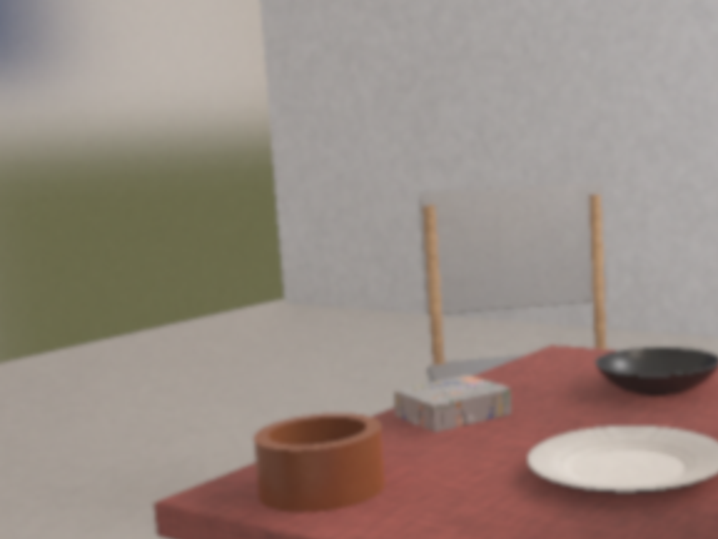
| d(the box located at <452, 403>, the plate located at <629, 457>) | 19 centimeters. |
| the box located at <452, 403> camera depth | 94 centimeters. |
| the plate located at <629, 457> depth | 80 centimeters. |
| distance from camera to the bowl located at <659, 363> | 106 centimeters. |
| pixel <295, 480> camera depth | 76 centimeters. |
